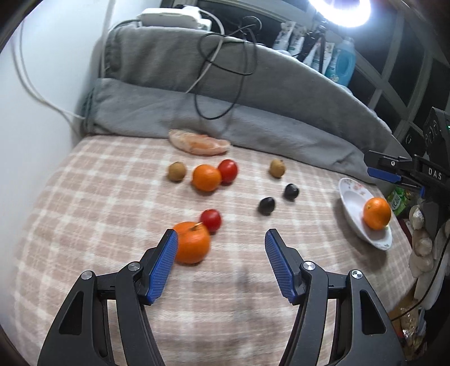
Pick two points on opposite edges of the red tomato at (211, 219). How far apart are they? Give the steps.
Actual size ~ 2.4 cm
Edge pixels: (204, 210), (219, 228)
Size in the image = sqrt((219 - 204)**2 + (228 - 210)**2) = 23 px
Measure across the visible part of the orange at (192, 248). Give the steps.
Actual size ~ 4.0 cm
Edge pixels: (191, 221), (194, 265)
Size in the image = sqrt((194 - 191)**2 + (265 - 221)**2) = 44 px
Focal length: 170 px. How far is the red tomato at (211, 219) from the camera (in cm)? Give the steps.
Depth = focal length * actual size / size in the image = 170 * 2.4 / 23 = 17.7 cm
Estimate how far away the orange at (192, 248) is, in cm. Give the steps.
Depth = focal length * actual size / size in the image = 170 * 4.0 / 44 = 15.5 cm
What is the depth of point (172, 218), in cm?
18.4
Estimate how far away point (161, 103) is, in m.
0.271
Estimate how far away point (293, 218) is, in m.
0.231
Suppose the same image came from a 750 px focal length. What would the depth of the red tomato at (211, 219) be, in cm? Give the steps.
Depth = focal length * actual size / size in the image = 750 * 2.4 / 23 = 78.3 cm
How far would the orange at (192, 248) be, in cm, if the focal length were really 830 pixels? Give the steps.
Depth = focal length * actual size / size in the image = 830 * 4.0 / 44 = 75.5 cm
